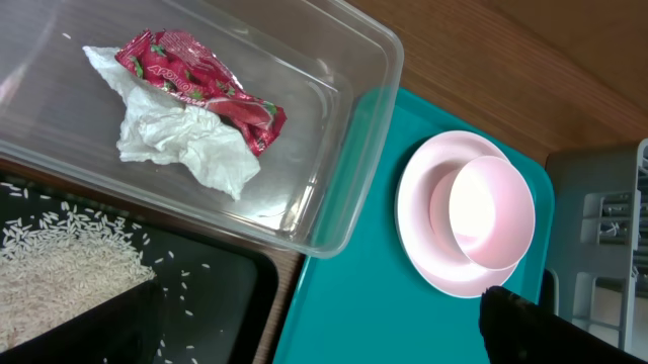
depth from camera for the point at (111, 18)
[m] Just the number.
0.283

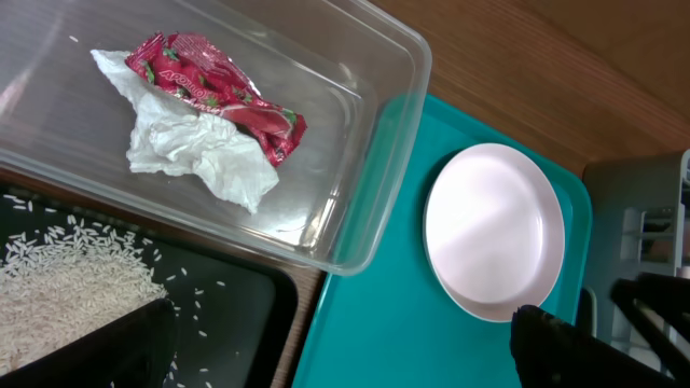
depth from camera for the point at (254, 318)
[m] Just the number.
0.294

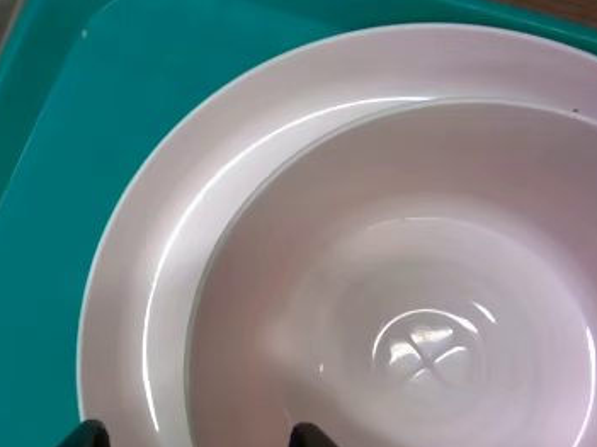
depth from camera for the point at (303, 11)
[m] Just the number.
0.197

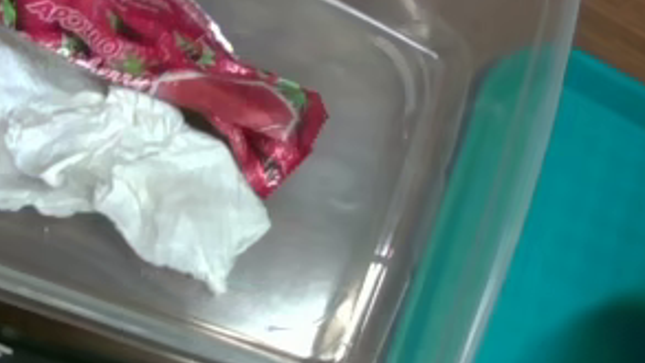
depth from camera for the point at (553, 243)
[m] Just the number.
0.352

